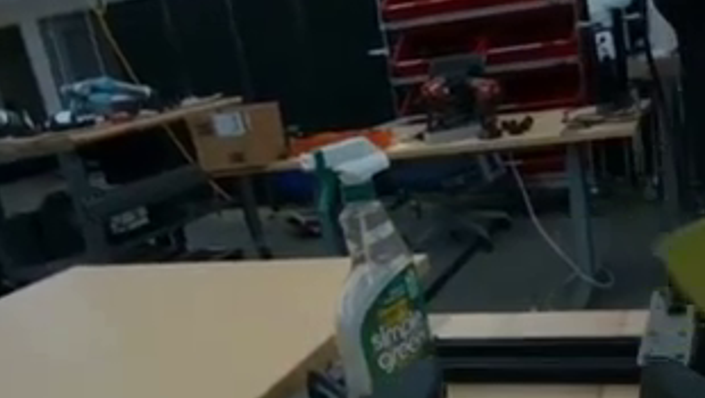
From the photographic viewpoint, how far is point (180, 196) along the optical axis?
386.5 cm

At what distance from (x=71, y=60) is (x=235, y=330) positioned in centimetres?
520.6

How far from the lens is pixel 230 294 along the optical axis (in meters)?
1.10

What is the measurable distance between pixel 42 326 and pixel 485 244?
8.697 ft

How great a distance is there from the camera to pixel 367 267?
2.258 ft

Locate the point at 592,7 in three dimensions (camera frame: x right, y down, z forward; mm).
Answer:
(801, -641, 2416)

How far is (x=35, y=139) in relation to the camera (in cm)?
356.7

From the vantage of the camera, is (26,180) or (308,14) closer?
(26,180)

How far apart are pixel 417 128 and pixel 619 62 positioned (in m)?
0.91

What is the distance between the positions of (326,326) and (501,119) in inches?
87.74

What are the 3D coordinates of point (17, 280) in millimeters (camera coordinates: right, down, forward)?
(-1465, 377, 3577)

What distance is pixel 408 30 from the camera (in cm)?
382.3

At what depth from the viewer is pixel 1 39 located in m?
5.68

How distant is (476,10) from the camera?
3.62m

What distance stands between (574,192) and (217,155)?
1.44 meters

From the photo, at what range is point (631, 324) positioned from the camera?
0.79m

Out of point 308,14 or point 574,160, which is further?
point 308,14

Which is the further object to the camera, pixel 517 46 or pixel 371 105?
pixel 371 105

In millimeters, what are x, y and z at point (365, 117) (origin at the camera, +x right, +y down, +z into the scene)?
(89, -455, 4254)

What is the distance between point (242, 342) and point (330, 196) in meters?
0.31

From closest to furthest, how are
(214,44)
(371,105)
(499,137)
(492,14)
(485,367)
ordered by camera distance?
(485,367) < (499,137) < (492,14) < (371,105) < (214,44)

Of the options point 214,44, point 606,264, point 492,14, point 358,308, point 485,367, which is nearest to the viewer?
point 358,308

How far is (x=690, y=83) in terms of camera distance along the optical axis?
0.61 m
